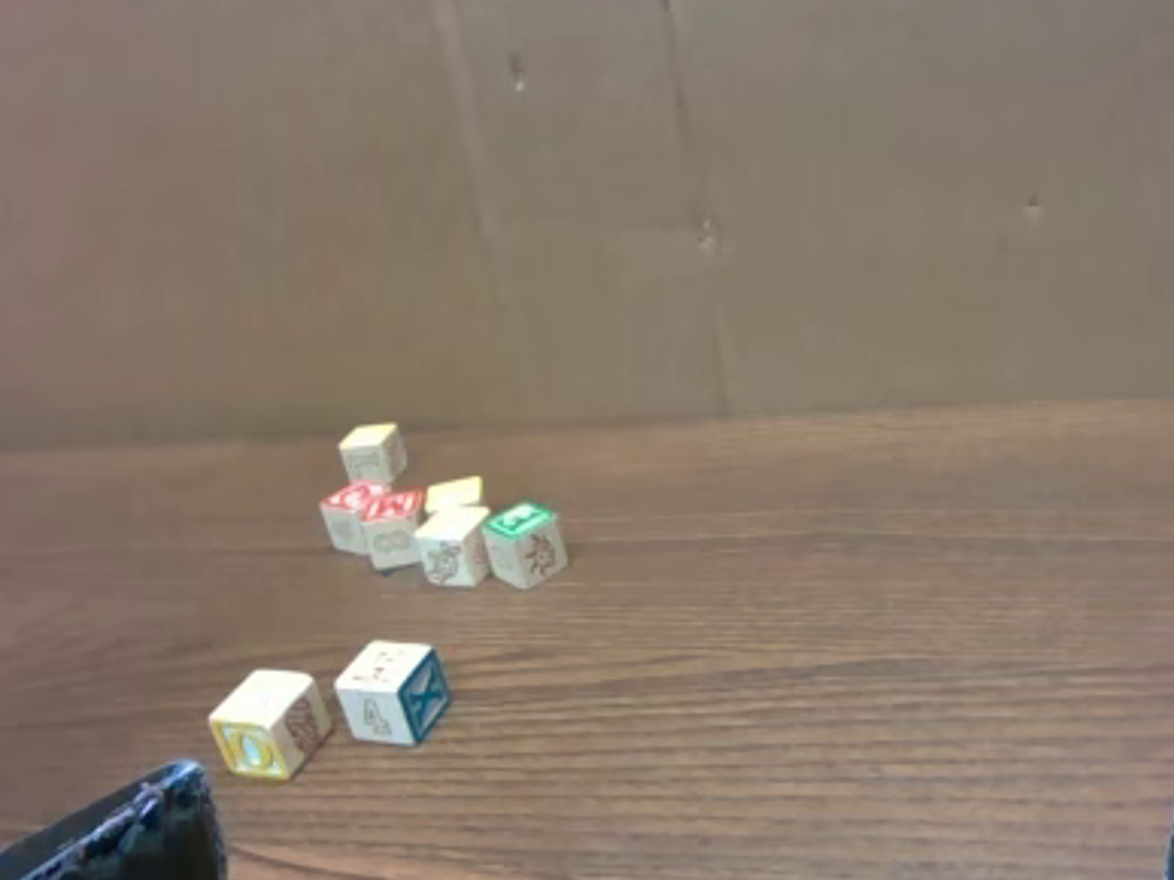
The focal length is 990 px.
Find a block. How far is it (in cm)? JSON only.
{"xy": [268, 720], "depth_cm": 38.5}
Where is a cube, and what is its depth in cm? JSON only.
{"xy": [526, 532], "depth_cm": 49.0}
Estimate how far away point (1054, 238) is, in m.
0.556
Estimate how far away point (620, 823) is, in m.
0.345
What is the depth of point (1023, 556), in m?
0.454
